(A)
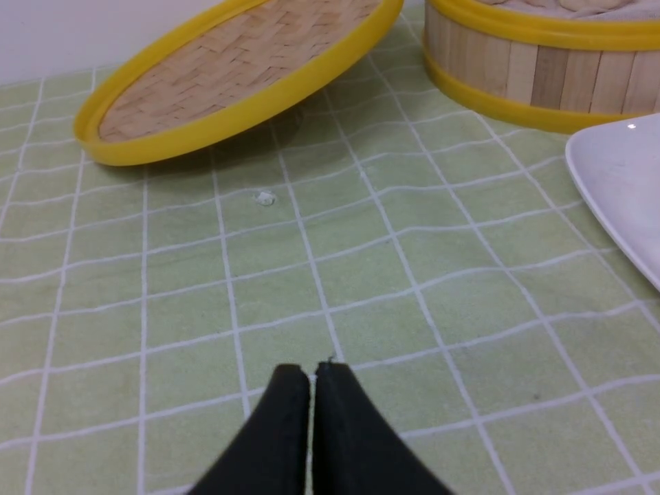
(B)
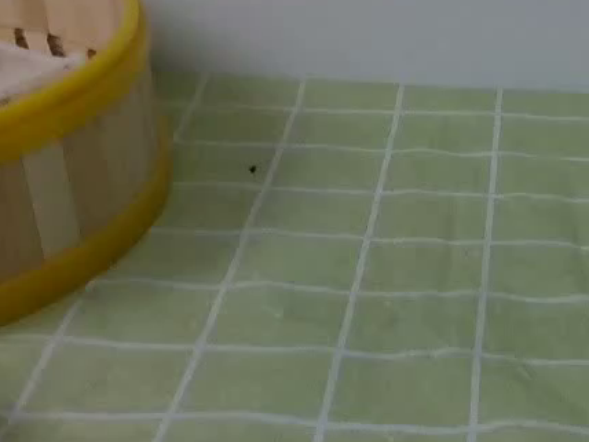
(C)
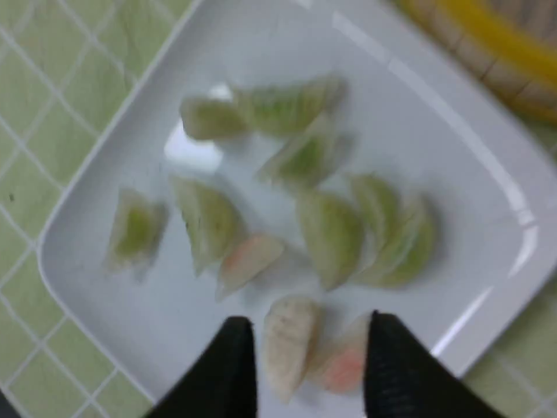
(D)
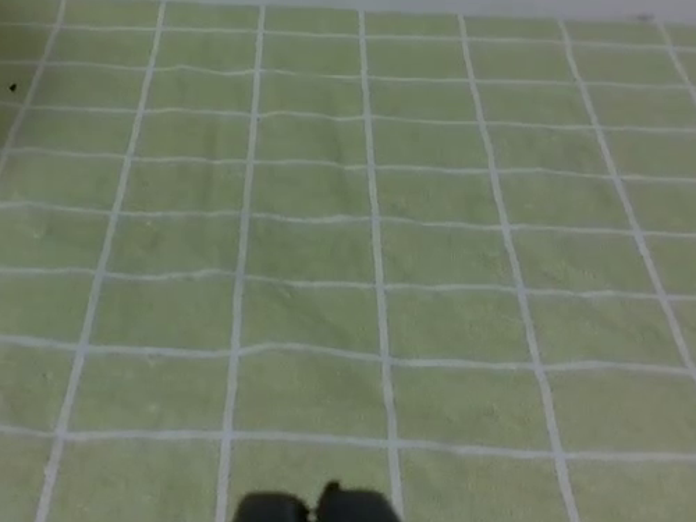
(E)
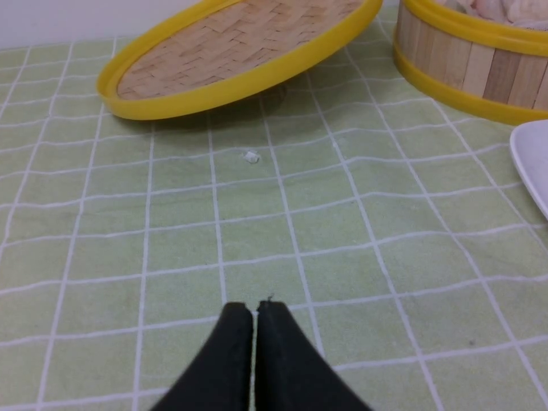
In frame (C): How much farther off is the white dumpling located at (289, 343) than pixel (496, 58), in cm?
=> 6.0cm.
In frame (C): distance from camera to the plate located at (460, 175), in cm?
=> 27.7cm.
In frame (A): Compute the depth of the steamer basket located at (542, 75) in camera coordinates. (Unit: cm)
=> 40.1cm.
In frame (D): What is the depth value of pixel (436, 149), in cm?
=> 50.3cm.
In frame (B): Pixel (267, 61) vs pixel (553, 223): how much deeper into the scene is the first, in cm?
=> 13.7cm.
